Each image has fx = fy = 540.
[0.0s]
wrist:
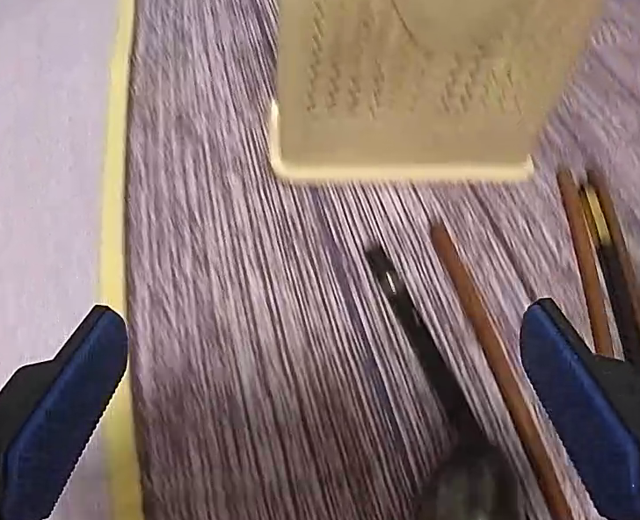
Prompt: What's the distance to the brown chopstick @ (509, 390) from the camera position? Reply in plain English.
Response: It's roughly 7.4 inches from the lens.

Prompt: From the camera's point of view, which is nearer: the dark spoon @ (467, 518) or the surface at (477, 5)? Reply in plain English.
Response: Should be the dark spoon @ (467, 518).

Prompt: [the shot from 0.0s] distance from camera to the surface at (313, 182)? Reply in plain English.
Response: Close to 9.7 inches.

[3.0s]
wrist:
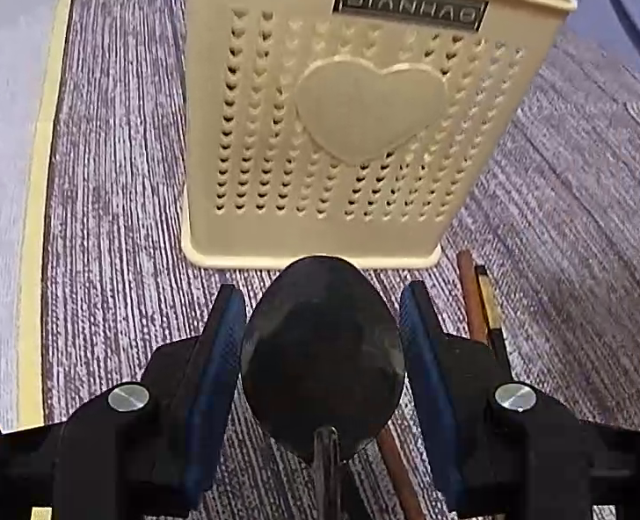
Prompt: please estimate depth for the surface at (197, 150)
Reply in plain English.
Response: Approximately 7.9 inches.

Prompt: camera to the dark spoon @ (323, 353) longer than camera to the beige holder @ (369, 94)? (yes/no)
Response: no

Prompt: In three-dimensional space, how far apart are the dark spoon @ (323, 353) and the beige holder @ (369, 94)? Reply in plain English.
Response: Approximately 4.3 inches.

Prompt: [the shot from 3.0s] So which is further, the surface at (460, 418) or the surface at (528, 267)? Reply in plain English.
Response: The surface at (528, 267) sits farther back.

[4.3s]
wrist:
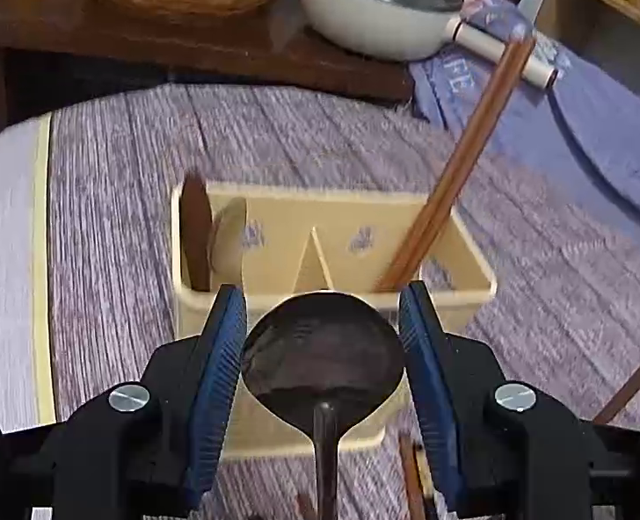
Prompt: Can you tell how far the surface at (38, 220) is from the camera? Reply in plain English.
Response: Close to 15.6 inches.

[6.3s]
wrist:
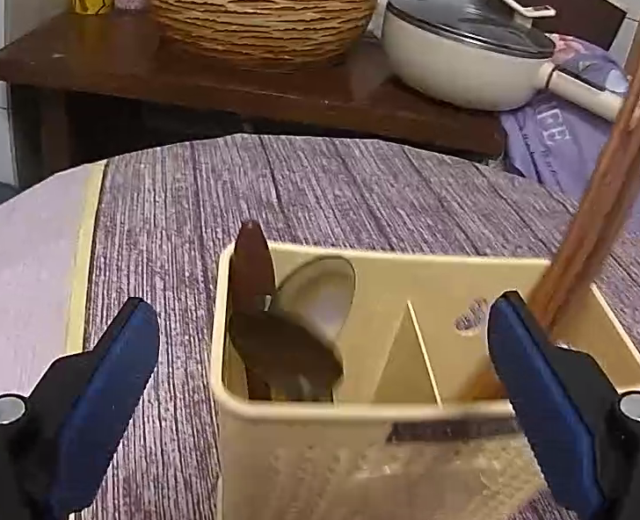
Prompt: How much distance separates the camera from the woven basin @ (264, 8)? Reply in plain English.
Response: Estimated at 26.1 inches.

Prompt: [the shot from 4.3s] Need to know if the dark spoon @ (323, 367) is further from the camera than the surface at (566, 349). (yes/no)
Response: no

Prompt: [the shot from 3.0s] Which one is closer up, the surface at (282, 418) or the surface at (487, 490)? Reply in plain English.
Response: That would be the surface at (487, 490).

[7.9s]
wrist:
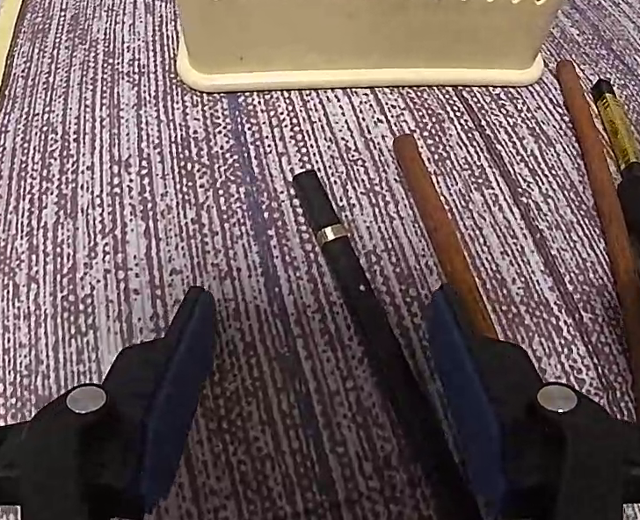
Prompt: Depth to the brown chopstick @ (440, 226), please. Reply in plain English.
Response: The depth is 5.7 inches.

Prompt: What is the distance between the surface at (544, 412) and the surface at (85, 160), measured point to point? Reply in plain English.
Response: About 5.6 inches.

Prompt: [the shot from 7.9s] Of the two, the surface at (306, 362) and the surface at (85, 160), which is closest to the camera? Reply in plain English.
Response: the surface at (306, 362)

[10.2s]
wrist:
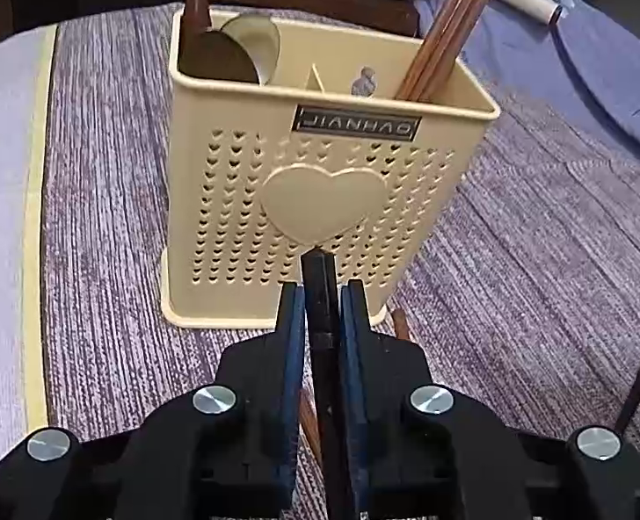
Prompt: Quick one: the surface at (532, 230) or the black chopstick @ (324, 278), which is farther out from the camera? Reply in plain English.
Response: It's the surface at (532, 230).

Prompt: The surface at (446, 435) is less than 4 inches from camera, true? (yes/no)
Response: yes

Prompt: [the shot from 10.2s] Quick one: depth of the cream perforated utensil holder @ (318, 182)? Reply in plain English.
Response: Roughly 9.0 inches.

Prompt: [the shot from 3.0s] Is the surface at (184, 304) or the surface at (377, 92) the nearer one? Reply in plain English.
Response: That would be the surface at (377, 92).

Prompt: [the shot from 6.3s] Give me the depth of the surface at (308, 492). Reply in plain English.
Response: I'd estimate 6.7 inches.

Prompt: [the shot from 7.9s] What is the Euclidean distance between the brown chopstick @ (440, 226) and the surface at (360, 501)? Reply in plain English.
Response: Straight line: 3.0 inches.

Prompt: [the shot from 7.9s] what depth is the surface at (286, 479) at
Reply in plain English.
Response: Maybe 4.5 inches.

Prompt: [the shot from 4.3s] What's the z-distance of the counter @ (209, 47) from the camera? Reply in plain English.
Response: Approximately 28.5 inches.

